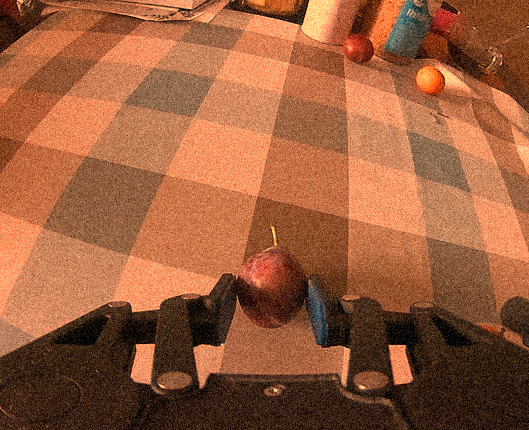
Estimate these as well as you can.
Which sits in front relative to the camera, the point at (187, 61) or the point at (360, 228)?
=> The point at (360, 228).
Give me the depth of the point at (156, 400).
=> 2.2 inches.
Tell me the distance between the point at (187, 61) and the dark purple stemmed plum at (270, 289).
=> 10.2 inches.
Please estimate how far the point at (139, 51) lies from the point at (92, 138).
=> 5.4 inches.
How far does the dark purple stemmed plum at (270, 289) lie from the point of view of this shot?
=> 5.3 inches.
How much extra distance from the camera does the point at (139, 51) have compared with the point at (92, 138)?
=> 3.1 inches.
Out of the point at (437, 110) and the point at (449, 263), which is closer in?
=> The point at (449, 263).
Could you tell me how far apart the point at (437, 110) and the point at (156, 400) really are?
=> 15.5 inches.
